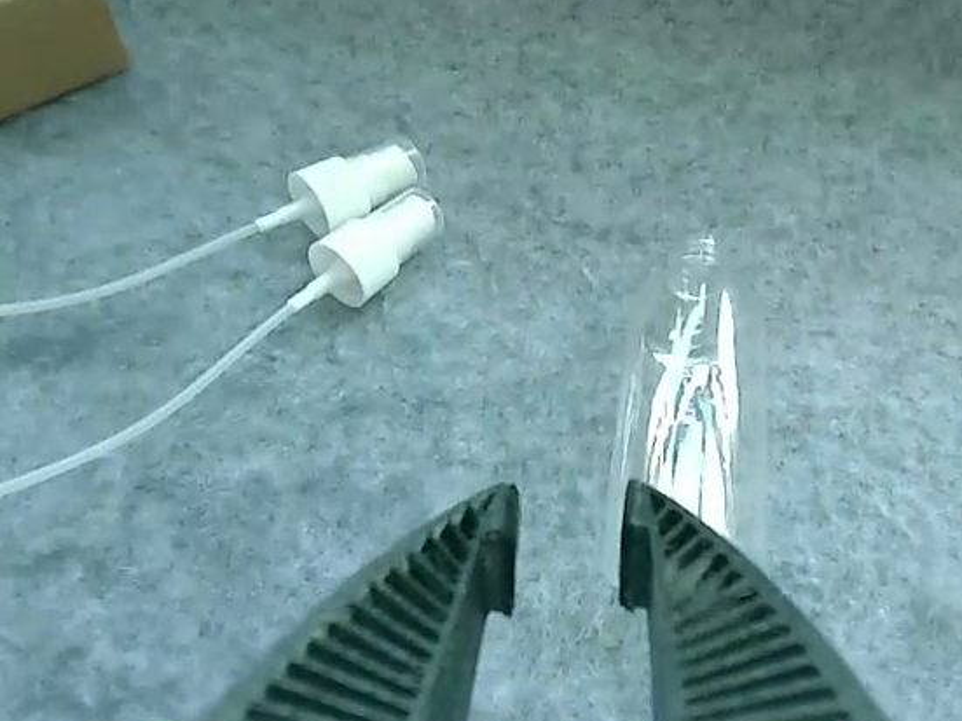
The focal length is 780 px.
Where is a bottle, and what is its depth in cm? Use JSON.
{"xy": [692, 442], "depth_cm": 23.5}
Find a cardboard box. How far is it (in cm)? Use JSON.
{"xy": [60, 41], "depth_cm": 26.0}
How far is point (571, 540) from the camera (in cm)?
21.5
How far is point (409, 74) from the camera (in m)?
0.308
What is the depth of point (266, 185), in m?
0.268
